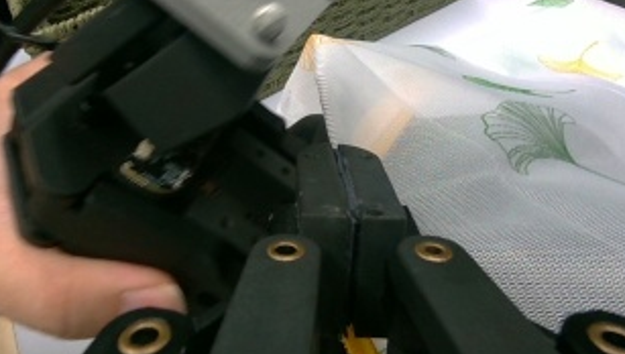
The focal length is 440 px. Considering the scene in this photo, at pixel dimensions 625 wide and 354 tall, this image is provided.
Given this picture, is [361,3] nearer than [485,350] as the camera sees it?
No

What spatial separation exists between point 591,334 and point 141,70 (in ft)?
0.276

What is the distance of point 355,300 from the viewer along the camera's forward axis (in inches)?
4.05

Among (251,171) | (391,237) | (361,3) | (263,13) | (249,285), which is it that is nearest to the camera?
(263,13)

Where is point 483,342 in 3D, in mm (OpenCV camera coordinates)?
(25, 25, 68)

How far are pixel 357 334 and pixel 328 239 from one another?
0.024 m

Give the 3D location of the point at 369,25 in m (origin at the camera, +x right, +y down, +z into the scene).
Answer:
(0.049, -0.130, 0.373)

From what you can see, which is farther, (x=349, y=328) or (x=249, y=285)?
(x=349, y=328)

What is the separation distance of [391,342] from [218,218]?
0.047 m

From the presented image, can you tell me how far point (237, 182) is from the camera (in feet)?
0.427

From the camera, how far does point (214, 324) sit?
8.3cm

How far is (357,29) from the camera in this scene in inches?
14.50

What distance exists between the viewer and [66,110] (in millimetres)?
83

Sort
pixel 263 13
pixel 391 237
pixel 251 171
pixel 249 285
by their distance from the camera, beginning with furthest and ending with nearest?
pixel 251 171 → pixel 391 237 → pixel 249 285 → pixel 263 13

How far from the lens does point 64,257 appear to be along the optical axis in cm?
8.9

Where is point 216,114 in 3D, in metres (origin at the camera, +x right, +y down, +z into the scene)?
(-0.016, -0.011, 0.073)

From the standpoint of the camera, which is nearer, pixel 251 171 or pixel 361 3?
pixel 251 171

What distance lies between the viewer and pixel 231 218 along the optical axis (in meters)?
0.106

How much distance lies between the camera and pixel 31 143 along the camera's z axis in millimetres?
79

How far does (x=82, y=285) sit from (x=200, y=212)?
1.06 inches

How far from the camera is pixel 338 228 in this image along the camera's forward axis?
0.100 m

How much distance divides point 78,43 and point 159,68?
0.017 metres

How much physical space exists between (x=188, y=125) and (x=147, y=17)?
19 mm
